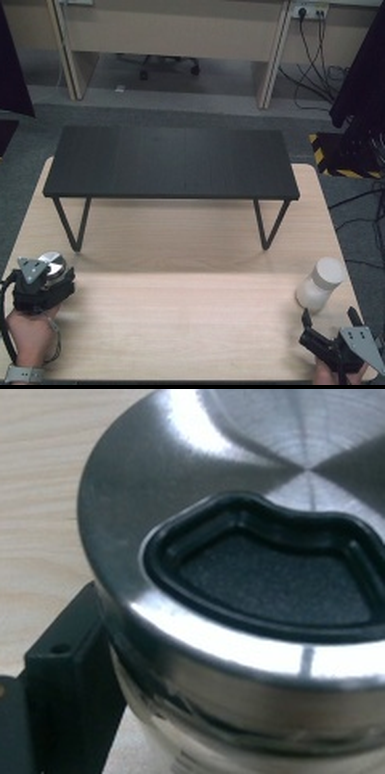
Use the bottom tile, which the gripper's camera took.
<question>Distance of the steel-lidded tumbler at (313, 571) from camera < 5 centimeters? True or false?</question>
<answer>False</answer>
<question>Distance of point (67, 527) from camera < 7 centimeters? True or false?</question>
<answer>False</answer>
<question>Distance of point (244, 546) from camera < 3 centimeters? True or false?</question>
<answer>False</answer>
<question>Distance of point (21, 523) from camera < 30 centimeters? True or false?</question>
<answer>True</answer>
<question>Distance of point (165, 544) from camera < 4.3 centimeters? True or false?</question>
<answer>False</answer>
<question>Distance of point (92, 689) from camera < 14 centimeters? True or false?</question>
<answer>True</answer>
